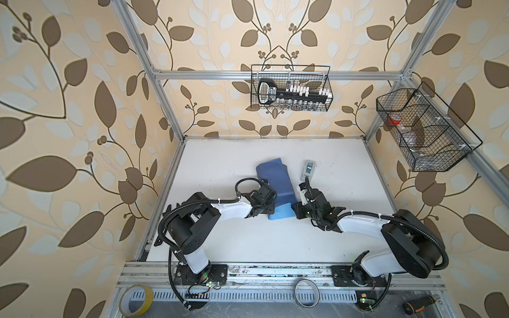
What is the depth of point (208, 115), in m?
1.130
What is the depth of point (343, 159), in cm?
112.3
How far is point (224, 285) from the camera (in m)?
0.732
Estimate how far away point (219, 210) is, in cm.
51.1
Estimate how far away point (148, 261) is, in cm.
80.0
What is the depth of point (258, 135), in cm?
125.4
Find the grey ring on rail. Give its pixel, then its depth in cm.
(307, 293), 72.2 cm
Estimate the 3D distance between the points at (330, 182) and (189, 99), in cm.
88.1
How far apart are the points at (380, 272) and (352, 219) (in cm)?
18.3
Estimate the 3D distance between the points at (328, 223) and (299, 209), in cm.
16.2
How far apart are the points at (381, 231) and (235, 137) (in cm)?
96.4
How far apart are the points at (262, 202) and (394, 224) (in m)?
0.402
